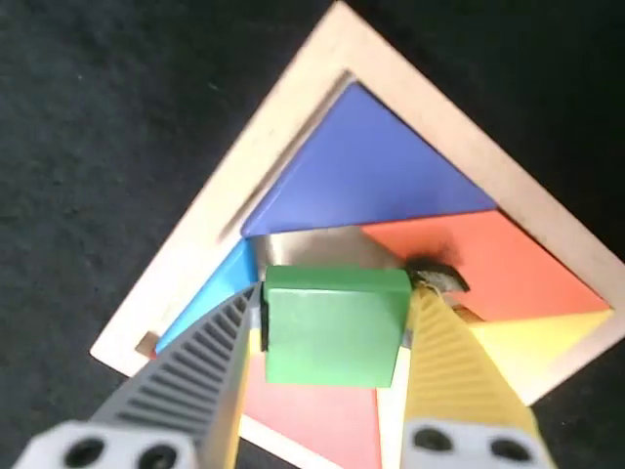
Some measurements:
**Of the two, the square wooden tray at pixel [294, 108] and the spot at pixel [144, 334], which is closest to the camera?**
The square wooden tray at pixel [294, 108]

**The spot at pixel [461, 423] or the dark blue triangle at pixel [366, 166]: which one is farther away from the camera?**
The dark blue triangle at pixel [366, 166]

**need distance the dark blue triangle at pixel [366, 166] to the square wooden tray at pixel [294, 108]**
22 mm

**The spot at pixel [258, 222] and the spot at pixel [395, 437]: which one is nearer to the camera?**
The spot at pixel [258, 222]

**From where this photo was taken, how far away is the spot at pixel [112, 326]?**
129 mm

**Find which of the spot at pixel [245, 284] and the spot at pixel [436, 44] lies farther from the camera.**
The spot at pixel [245, 284]

